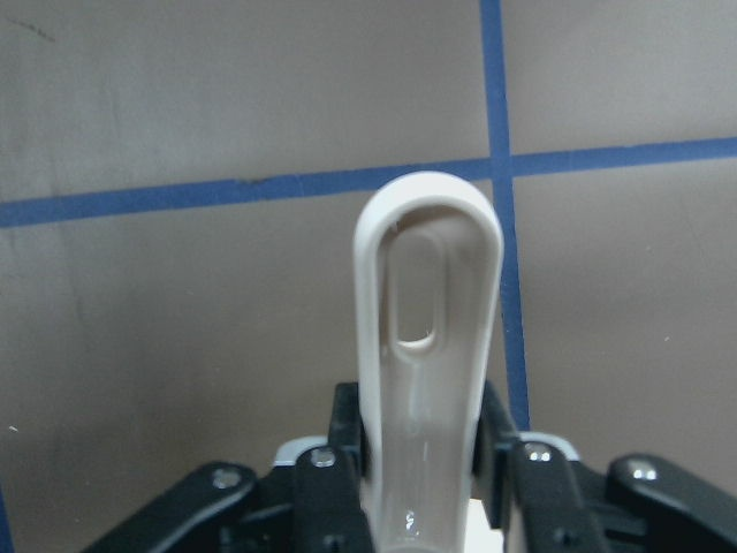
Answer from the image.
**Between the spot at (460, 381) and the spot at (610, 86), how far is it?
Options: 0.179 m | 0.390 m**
0.179 m

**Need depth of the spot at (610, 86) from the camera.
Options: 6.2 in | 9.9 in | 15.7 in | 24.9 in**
9.9 in

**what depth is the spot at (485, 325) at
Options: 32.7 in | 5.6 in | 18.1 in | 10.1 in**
5.6 in

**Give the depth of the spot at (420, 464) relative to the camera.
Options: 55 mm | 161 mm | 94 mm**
161 mm

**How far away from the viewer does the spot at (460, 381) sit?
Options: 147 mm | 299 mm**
147 mm

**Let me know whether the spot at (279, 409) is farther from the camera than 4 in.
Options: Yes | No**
Yes

